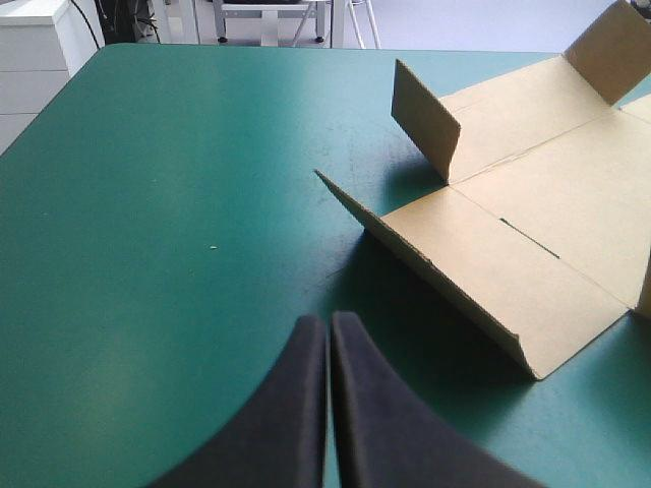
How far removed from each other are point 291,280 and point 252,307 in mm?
37

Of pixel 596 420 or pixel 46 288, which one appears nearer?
pixel 596 420

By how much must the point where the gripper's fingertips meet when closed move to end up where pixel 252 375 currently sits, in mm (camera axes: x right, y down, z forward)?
(-44, 65, 192)

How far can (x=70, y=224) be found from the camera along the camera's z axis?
416 mm

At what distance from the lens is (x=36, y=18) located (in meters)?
1.357

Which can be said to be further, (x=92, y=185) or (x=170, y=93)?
(x=170, y=93)

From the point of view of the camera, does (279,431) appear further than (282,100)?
No

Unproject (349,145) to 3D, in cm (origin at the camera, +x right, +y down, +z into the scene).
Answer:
(2.9, -7.5, 51.6)

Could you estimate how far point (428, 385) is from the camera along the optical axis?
309 mm

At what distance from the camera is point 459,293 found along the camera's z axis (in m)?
0.302

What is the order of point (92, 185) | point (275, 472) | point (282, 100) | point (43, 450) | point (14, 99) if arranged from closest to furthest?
point (275, 472)
point (43, 450)
point (92, 185)
point (282, 100)
point (14, 99)

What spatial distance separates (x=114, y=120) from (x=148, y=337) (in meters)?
0.304

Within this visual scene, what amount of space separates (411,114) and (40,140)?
37.2 centimetres

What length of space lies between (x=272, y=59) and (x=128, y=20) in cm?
183.7

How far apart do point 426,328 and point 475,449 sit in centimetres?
28.4

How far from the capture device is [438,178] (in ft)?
1.566

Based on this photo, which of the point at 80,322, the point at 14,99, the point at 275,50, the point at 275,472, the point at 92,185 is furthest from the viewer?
the point at 14,99

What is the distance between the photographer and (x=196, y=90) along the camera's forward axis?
605mm

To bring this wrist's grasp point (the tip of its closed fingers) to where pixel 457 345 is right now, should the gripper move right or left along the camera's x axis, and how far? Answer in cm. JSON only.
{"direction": "right", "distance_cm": 8.8}

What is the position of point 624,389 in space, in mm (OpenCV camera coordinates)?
(185, 105, 310)

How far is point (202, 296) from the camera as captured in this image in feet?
1.180

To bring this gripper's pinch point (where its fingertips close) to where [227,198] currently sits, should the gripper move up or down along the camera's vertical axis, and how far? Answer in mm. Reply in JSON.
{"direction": "up", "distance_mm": 50}

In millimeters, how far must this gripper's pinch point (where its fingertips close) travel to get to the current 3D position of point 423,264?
209

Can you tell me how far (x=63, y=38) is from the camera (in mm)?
1430

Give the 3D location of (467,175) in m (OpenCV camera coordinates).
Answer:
(0.138, -0.041, 0.478)

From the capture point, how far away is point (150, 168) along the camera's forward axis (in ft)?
1.573

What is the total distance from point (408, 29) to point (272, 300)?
7.185 ft
